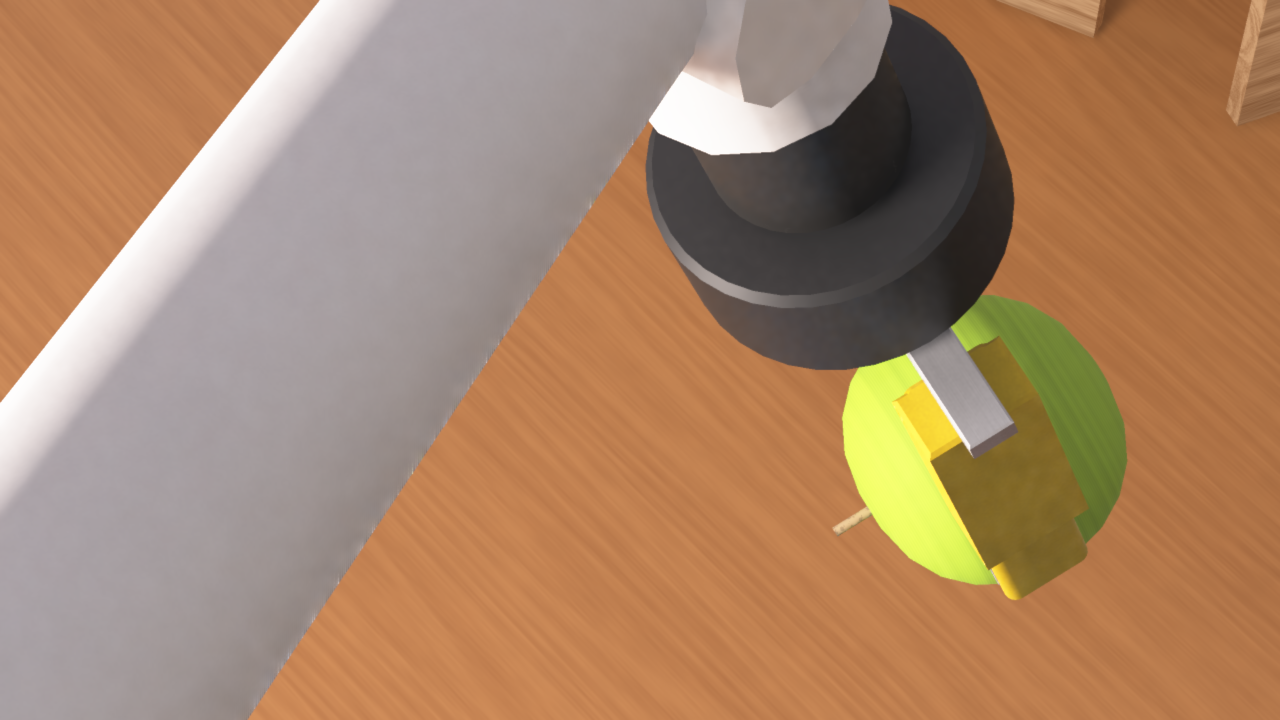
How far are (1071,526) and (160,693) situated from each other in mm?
381

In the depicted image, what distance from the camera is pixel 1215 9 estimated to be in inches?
85.35

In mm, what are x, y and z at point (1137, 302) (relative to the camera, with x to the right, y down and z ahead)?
(296, -34, 2039)

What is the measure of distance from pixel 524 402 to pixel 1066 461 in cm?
126.7

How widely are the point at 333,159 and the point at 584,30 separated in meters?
0.053

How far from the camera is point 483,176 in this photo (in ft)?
1.682

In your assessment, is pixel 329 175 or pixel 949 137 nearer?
pixel 329 175

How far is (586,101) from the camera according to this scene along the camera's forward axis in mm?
532

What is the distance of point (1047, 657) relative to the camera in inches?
74.90

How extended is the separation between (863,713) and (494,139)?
4.569 ft

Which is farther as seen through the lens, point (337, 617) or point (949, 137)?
point (337, 617)

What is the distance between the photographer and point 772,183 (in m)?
0.669

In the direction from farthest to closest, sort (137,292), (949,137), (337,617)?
1. (337,617)
2. (949,137)
3. (137,292)

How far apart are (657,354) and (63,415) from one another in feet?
5.086

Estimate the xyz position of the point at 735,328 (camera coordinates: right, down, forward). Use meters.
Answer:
(0.020, -0.007, 0.713)

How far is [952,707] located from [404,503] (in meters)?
0.333

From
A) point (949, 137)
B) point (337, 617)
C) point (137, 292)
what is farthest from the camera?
point (337, 617)

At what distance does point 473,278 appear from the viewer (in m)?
0.508

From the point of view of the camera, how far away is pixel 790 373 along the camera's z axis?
6.592ft

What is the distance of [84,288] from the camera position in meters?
2.041

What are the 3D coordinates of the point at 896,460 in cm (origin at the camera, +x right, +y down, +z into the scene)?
(6.1, 2.4, 81.5)

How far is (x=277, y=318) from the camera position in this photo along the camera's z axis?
48.3cm
